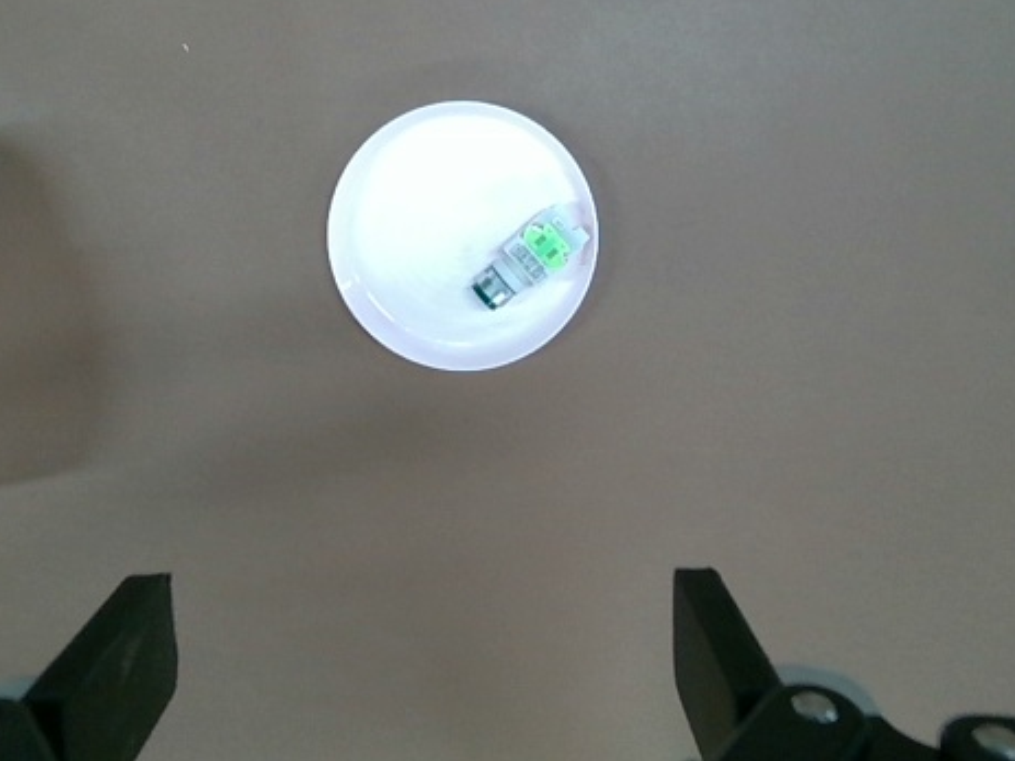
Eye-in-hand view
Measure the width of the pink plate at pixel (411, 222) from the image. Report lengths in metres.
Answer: Around 0.186 metres across.
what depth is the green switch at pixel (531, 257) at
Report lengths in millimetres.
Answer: Depth: 570 millimetres.
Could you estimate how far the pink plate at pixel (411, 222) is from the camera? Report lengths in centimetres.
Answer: About 58.8 centimetres.
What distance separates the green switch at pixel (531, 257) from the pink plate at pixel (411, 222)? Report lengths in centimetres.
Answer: Estimated: 8.8 centimetres.
